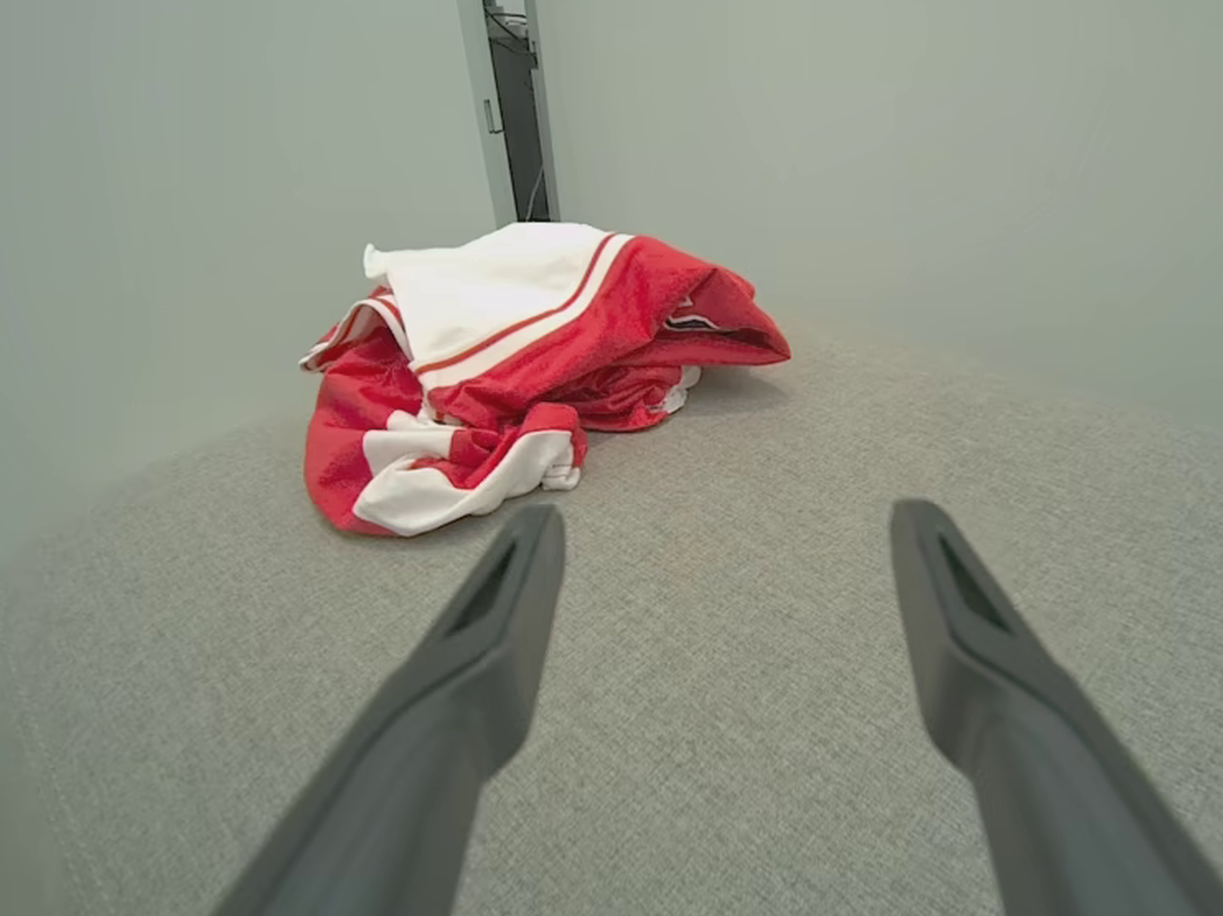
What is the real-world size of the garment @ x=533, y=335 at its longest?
Around 23cm long.
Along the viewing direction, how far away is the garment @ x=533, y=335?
The garment @ x=533, y=335 sits about 39cm away.
